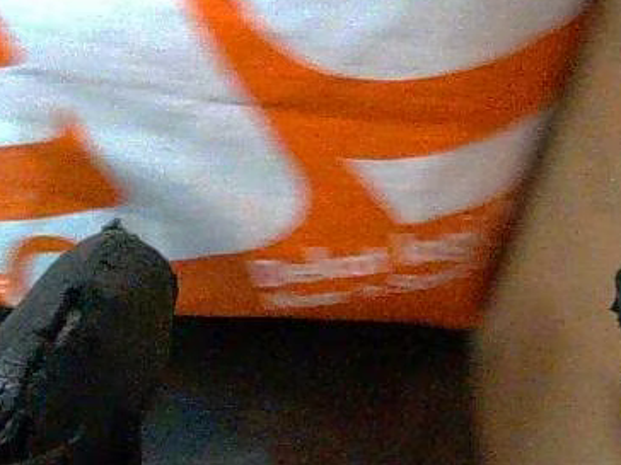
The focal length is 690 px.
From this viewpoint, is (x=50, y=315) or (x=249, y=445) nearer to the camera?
(x=50, y=315)

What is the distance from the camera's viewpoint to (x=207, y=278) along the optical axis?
0.315 metres

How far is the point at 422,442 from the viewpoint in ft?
1.019

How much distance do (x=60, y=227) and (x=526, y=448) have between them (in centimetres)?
21.5

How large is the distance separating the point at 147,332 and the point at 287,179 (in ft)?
0.620

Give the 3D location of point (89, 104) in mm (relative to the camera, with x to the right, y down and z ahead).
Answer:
(-83, -48, 262)

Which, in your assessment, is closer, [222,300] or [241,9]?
[241,9]

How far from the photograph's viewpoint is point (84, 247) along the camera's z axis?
91 millimetres

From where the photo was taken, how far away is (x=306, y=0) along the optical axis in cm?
22.6

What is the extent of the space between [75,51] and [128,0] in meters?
0.030

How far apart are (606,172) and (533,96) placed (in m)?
0.047

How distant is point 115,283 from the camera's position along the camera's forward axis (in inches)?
3.31

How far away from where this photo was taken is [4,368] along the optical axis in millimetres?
67

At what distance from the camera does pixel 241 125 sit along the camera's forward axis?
26.0cm

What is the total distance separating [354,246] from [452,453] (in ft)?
0.341

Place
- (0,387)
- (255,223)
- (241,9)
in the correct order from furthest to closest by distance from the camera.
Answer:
(255,223)
(241,9)
(0,387)

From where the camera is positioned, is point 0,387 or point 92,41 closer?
point 0,387

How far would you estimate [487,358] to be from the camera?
336 millimetres

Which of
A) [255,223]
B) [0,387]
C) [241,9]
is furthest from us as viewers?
[255,223]

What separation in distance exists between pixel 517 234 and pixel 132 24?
0.621 feet

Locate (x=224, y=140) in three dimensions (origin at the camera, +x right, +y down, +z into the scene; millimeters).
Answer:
(-33, -35, 265)

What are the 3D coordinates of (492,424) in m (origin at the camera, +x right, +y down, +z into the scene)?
(0.083, 0.088, 0.312)

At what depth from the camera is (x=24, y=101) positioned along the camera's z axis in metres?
0.267
